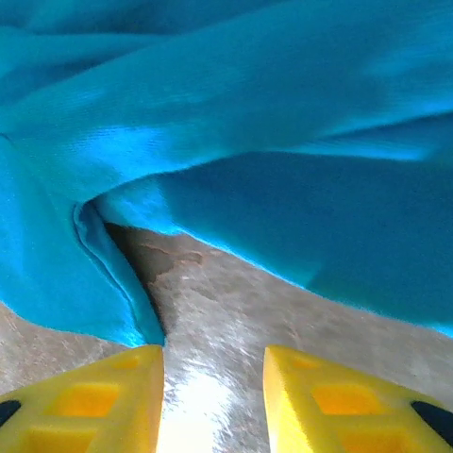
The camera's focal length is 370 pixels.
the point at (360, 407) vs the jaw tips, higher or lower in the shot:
Lower.
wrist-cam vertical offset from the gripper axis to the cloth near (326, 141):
Up by 5.4 cm.
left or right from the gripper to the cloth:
Right.
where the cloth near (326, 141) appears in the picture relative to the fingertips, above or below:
Above.
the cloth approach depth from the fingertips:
0.8 cm.
